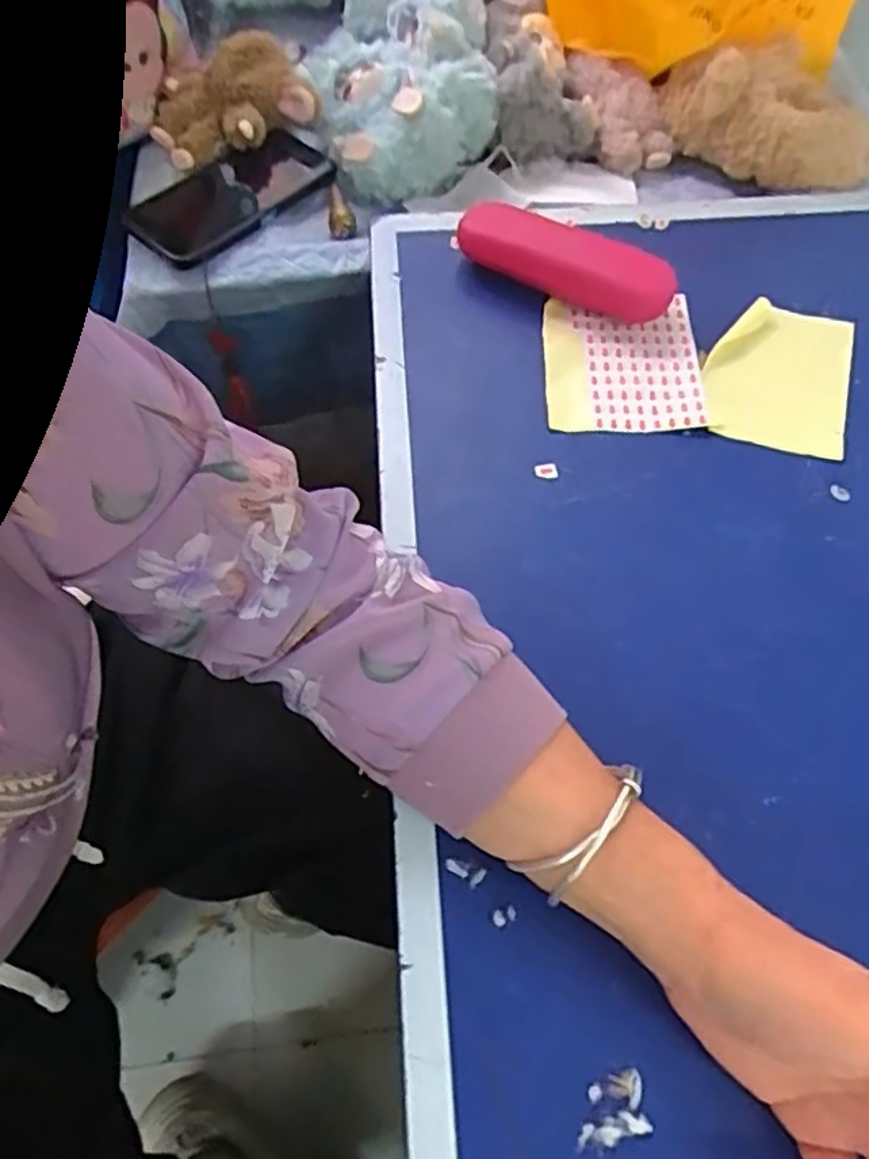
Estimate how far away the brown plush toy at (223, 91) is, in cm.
61.7
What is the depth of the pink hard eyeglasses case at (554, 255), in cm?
53.0
